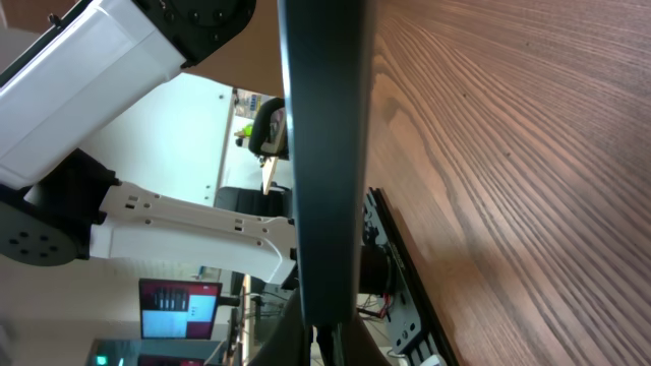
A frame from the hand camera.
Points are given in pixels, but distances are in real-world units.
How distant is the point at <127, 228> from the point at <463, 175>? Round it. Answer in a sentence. The distance of the point at <463, 175> from the point at <127, 228> is about 35 centimeters.
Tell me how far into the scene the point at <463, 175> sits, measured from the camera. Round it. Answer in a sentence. In camera coordinates, the point at <463, 175> has a depth of 37 centimeters.
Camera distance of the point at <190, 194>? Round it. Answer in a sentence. The distance between the lens and the point at <190, 194> is 248 centimeters.
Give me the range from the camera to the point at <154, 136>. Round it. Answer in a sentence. The point at <154, 136> is at a depth of 225 centimeters.
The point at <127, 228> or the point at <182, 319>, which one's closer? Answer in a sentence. Between the point at <127, 228> and the point at <182, 319>, the nearer to the camera turns out to be the point at <127, 228>.
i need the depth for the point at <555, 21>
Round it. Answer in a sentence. The z-distance from the camera to the point at <555, 21> is 29 centimeters.
